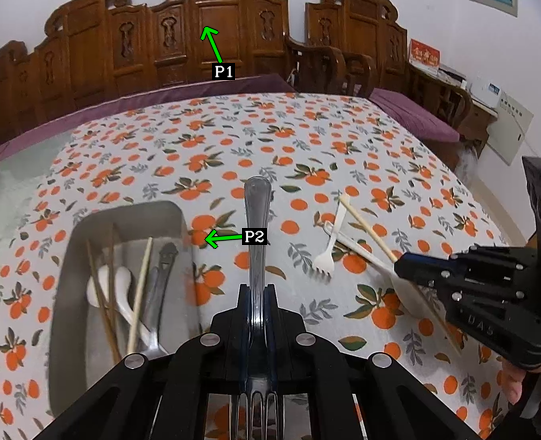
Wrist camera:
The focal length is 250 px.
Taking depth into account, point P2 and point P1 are 1.18 m apart.
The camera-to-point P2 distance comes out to 0.26 m.
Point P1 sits 0.90 m from the camera.
